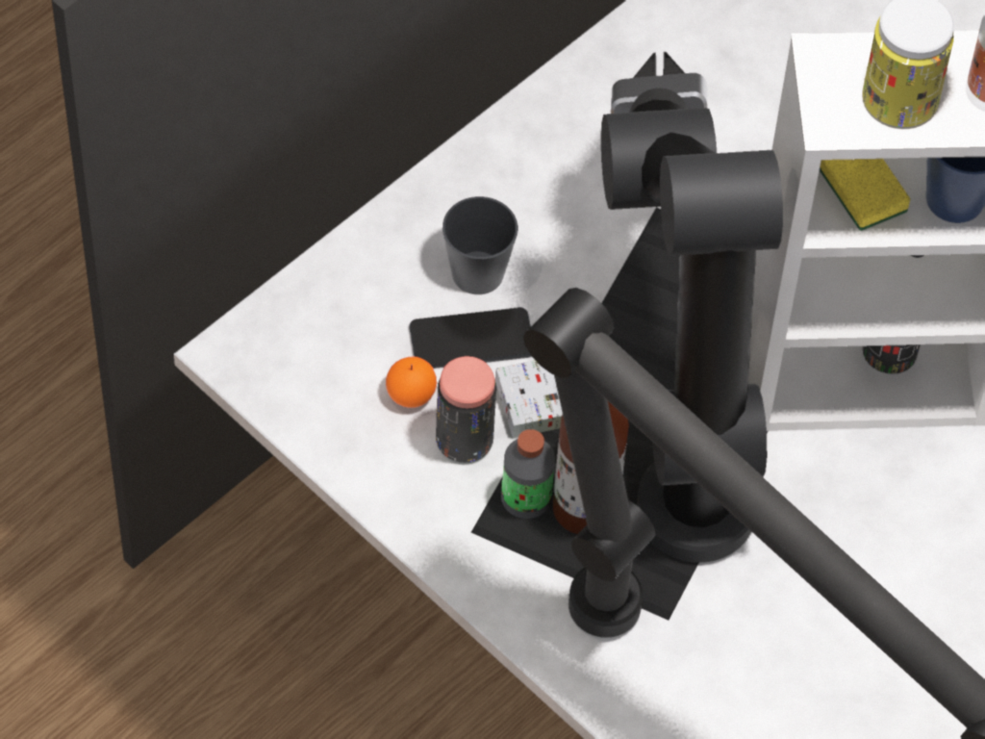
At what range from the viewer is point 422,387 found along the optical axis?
3.91m

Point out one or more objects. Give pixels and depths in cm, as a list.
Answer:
- sponge (866, 190): 363.7 cm
- bottle (528, 475): 379.7 cm

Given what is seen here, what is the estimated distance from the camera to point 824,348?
3.99 m

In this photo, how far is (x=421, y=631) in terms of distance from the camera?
456.4cm

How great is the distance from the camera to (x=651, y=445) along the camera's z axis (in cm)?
393.2

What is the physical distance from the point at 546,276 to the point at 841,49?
64.1 cm

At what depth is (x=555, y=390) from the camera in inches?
154.87

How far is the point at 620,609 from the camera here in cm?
377.5

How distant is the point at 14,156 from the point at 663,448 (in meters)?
1.84

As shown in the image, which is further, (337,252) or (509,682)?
(509,682)

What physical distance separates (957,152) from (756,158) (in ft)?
0.69

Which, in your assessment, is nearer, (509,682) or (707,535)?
(707,535)

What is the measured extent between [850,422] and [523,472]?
41.8cm

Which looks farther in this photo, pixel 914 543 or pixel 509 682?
pixel 509 682

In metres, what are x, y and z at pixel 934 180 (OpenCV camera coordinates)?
(0.477, -0.204, 3.597)

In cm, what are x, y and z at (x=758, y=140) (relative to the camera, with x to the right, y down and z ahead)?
(33.3, -28.6, 417.4)

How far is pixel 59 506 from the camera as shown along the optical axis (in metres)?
4.65

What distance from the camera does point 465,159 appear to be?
13.600ft
